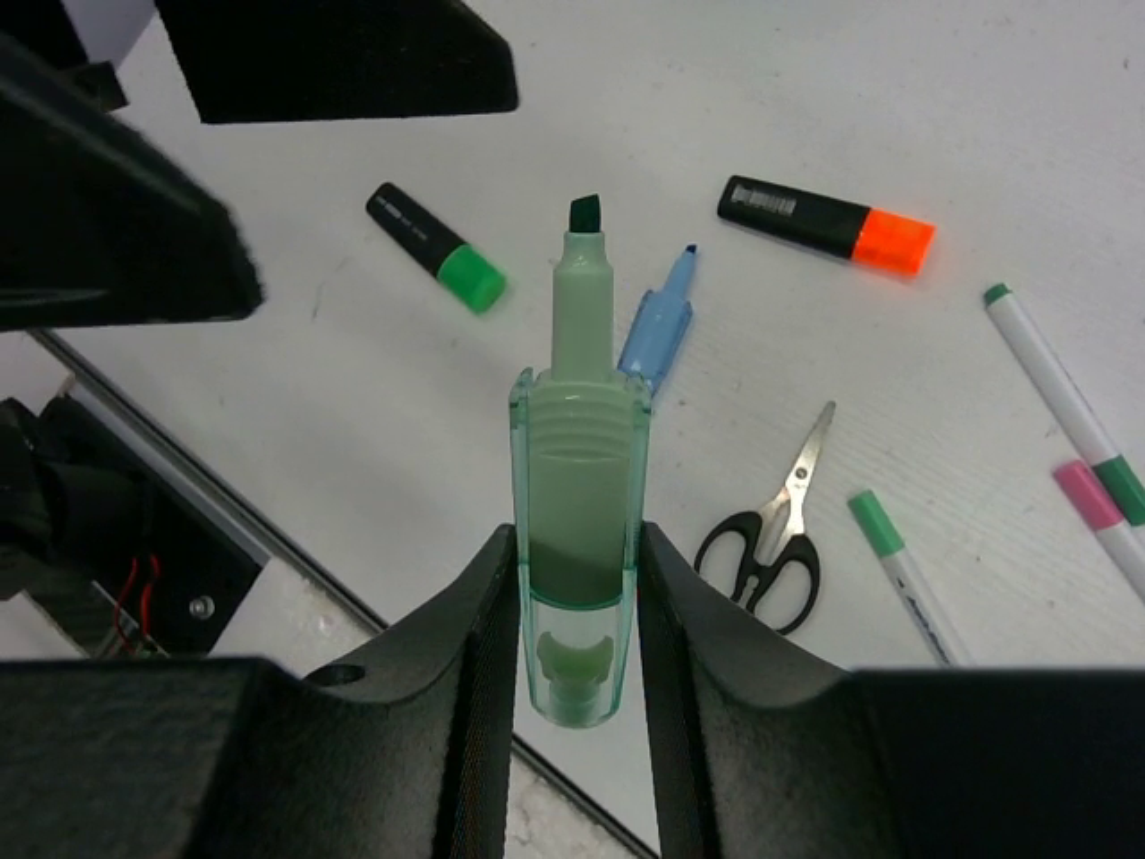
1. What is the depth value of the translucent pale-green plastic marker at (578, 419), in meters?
About 0.123 meters from the camera.
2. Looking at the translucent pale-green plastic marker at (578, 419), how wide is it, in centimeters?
roughly 2.4 centimeters
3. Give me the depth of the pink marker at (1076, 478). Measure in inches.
It's roughly 12.1 inches from the lens.
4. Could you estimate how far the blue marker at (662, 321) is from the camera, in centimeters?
35.9 centimeters or so.
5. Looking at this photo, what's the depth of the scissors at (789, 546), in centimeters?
I'd estimate 33.5 centimeters.
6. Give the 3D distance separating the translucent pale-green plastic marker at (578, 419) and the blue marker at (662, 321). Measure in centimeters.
Approximately 24.5 centimeters.
